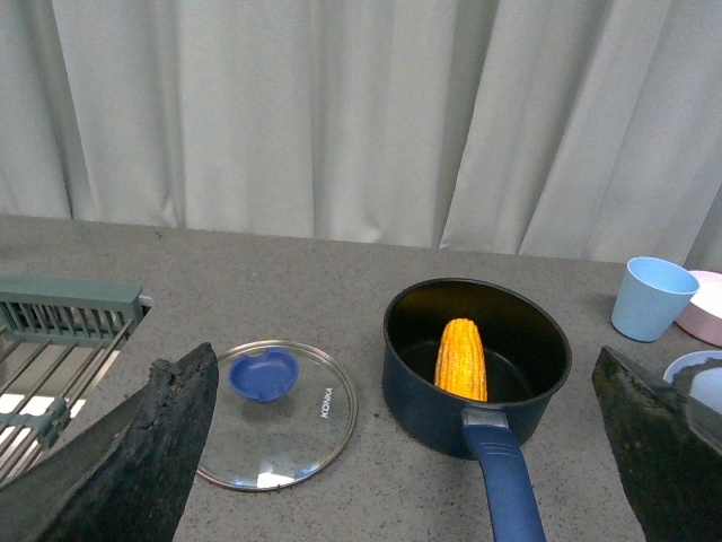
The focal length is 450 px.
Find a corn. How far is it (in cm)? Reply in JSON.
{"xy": [459, 375], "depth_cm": 39.8}
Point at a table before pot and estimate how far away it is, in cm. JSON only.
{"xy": [229, 290], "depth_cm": 58.6}
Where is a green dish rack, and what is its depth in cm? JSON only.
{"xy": [65, 324], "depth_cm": 59.2}
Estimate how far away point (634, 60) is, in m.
0.54
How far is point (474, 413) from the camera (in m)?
0.34
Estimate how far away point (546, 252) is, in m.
0.71
